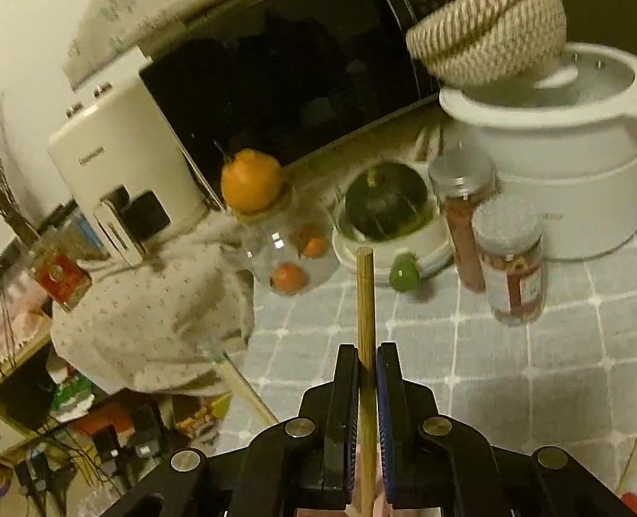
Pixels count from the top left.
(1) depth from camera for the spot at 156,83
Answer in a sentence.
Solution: The distance between the camera and the spot at 156,83 comes out to 421 millimeters.
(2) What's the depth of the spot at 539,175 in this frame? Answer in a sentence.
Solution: The range from the camera to the spot at 539,175 is 271 millimeters.
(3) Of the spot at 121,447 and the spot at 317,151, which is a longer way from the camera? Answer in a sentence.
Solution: Of the two, the spot at 121,447 and the spot at 317,151, the farther is the spot at 121,447.
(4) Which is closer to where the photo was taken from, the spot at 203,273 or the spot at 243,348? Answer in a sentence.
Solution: In the depth comparison of the spot at 203,273 and the spot at 243,348, the closer one is the spot at 203,273.
